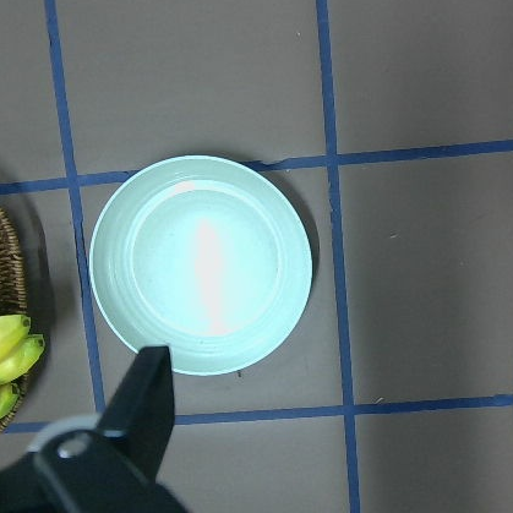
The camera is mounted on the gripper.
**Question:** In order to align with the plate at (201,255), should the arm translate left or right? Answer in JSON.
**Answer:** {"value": "left"}

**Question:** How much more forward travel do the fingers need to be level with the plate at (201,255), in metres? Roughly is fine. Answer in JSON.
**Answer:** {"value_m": 0.35}

